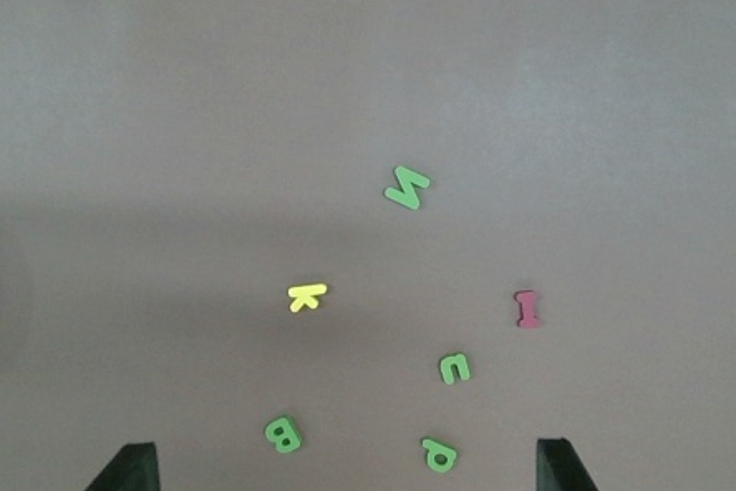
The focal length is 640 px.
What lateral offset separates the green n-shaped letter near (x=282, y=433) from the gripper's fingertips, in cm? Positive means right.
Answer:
-8.3
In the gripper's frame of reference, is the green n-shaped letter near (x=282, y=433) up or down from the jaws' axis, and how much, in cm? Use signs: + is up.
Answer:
-18.2
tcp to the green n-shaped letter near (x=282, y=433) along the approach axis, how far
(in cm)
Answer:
39.4
